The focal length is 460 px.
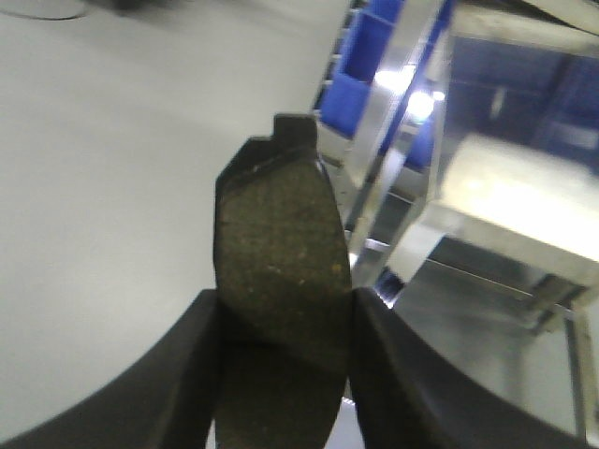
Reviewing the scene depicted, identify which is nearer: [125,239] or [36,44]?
[125,239]

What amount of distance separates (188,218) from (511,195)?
96.5 cm

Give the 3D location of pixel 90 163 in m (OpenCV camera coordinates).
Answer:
(-0.612, -0.132, 1.454)

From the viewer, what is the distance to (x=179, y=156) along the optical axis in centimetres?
153.4

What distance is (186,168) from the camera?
1.506 meters

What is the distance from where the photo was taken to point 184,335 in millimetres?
98

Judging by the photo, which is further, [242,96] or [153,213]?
[242,96]

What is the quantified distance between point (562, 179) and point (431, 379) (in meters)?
0.693

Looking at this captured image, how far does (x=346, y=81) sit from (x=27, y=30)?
1.423 metres

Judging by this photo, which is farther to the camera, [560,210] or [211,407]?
[560,210]

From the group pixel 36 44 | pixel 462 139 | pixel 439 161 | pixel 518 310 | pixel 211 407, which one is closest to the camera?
pixel 211 407

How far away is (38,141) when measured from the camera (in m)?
1.473

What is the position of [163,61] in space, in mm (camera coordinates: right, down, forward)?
(-487, -573, 1843)

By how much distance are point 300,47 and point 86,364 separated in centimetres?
156.8

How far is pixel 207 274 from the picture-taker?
1.277m

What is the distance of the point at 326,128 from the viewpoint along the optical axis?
1184 millimetres

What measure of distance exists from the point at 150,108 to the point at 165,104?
0.192ft

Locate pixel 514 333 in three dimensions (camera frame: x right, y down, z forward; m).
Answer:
(0.673, 0.378, 1.371)

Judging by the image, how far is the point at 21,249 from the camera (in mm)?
1230

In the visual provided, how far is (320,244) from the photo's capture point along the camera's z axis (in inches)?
4.50

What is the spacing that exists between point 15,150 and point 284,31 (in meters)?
1.245

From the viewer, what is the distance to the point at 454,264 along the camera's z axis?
1.478m

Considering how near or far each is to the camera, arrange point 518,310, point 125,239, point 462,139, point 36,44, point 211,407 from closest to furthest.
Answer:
point 211,407
point 462,139
point 125,239
point 518,310
point 36,44
